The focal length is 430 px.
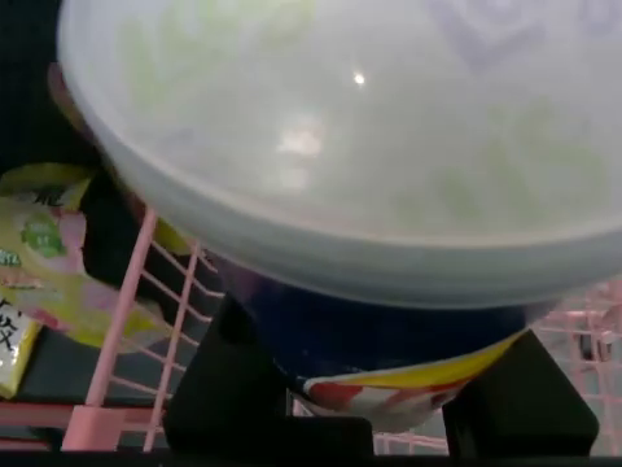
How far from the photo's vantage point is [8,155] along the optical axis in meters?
0.550

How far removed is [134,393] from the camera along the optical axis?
0.422m

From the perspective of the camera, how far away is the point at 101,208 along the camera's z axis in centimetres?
52.0

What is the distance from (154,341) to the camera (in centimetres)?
43.5

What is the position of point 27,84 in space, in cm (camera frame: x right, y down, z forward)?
(-29.0, -15.2, 43.9)

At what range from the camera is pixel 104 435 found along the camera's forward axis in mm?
212

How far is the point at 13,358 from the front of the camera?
44.9cm

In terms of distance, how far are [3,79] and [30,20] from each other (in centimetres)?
10.0

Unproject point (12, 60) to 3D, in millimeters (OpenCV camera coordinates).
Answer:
(-288, -167, 413)

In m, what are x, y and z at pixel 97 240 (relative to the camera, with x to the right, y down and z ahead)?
(-0.247, 0.008, 0.497)

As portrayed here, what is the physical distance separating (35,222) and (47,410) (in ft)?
0.796

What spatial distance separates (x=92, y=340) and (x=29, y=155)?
0.277 m

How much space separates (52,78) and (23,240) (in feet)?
0.544

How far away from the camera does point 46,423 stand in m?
0.446

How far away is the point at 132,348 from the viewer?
42.4 centimetres

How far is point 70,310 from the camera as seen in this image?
1.237 ft
